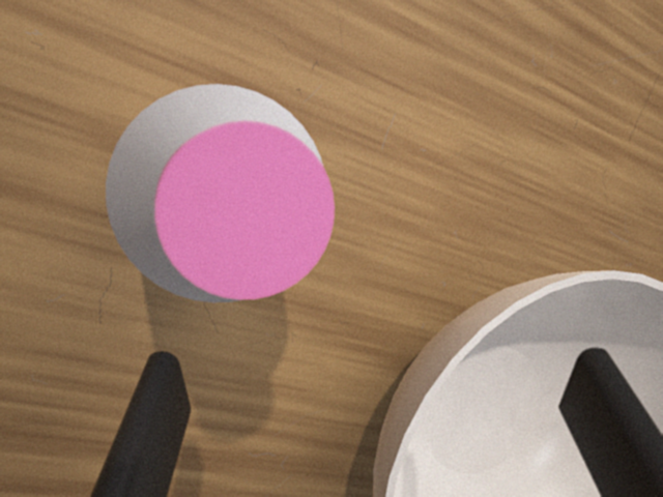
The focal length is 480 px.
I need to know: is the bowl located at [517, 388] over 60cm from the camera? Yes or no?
no
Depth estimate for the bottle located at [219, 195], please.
About 7.9cm.
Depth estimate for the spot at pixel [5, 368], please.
Roughly 17.0cm.
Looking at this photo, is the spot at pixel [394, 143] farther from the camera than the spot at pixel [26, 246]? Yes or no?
yes
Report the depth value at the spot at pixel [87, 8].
Roughly 15.9cm from the viewpoint.
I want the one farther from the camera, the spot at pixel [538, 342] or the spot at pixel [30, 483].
The spot at pixel [538, 342] is the more distant one.
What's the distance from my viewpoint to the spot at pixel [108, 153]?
Approximately 16.9cm.
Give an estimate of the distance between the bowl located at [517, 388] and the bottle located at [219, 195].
21.7cm
